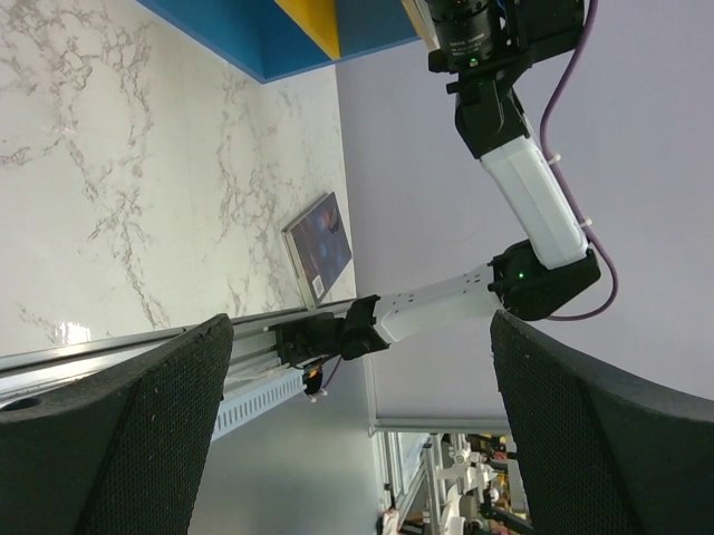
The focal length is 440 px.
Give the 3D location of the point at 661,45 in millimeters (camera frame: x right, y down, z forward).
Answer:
(562, -423, 816)

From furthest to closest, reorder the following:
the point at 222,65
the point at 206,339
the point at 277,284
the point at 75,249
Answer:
1. the point at 277,284
2. the point at 222,65
3. the point at 75,249
4. the point at 206,339

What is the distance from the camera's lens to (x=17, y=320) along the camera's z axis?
1.095ft

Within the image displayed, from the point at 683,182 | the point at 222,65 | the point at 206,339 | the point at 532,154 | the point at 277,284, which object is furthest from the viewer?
the point at 683,182

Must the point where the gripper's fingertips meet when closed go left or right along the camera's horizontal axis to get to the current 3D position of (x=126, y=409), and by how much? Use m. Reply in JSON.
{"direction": "left", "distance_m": 0.045}

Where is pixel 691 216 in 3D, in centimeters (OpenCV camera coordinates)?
(61.2, -9.8, 80.7)

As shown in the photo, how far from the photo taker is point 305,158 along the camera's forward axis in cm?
82.5

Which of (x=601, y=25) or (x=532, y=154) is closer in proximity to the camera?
(x=532, y=154)

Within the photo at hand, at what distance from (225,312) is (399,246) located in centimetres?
52.2

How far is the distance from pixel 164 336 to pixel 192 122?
265 mm

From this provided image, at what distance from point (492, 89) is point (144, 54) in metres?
0.377

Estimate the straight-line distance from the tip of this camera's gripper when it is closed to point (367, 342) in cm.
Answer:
53.6

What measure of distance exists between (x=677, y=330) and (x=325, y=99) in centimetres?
84.1

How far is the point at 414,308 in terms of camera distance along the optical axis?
634 mm

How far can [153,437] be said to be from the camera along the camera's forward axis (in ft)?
0.315

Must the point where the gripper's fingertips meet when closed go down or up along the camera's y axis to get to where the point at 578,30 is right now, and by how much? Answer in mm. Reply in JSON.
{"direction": "up", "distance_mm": 222}

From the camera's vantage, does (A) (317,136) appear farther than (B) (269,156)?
Yes

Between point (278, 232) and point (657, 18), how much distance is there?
81.5 centimetres

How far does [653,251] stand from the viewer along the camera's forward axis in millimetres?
830

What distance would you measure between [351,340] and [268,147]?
1.103ft

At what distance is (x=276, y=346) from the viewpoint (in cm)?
66.8

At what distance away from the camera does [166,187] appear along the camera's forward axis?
1.613 feet

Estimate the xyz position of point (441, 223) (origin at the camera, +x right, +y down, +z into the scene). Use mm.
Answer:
(173, -101, 971)

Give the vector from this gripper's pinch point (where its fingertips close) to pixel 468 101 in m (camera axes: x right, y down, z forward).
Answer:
(0.105, -0.184, 0.282)

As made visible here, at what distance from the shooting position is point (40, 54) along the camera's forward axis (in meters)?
0.371

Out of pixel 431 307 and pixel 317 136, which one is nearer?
pixel 431 307

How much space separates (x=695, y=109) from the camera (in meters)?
0.800
